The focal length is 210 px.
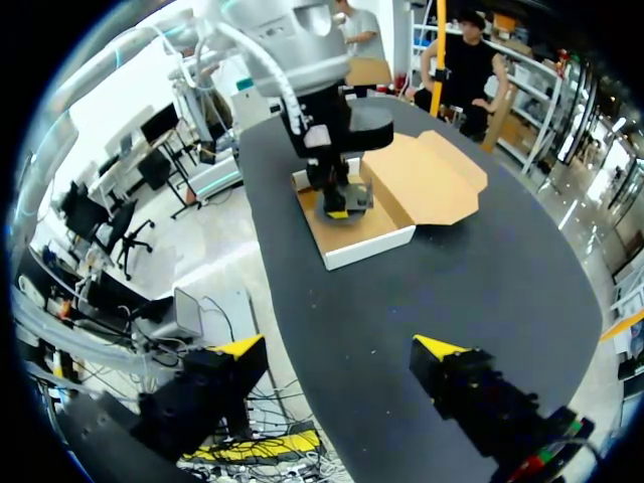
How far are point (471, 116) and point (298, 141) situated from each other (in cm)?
153.6

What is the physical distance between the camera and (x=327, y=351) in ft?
0.837

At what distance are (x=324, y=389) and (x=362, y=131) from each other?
302 millimetres

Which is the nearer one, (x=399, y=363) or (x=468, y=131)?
(x=399, y=363)

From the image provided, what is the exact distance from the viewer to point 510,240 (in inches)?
12.40

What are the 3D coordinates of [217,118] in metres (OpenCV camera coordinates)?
(-1.078, -1.273, 1.376)

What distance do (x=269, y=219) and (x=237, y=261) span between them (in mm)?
998

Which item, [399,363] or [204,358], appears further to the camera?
[399,363]

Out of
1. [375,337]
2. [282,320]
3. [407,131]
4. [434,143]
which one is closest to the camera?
[375,337]

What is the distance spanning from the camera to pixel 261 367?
0.106m

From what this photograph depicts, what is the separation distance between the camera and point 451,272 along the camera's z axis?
29.6cm

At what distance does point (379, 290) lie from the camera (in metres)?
0.292

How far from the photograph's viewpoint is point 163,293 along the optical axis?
116.6cm

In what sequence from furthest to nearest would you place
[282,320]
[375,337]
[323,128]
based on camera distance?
[282,320] > [375,337] > [323,128]

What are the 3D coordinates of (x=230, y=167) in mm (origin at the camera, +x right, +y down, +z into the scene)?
(-850, -731, 1435)

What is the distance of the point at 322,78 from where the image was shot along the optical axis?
0.131 metres

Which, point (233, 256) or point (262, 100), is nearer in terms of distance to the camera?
point (233, 256)

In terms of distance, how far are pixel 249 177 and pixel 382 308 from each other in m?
0.429

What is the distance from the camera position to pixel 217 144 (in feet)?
5.024

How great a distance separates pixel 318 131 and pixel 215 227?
5.052 feet

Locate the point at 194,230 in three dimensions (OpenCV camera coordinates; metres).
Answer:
(-1.165, -0.224, 1.442)

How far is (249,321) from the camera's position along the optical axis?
3.119 feet

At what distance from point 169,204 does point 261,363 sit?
8.190ft
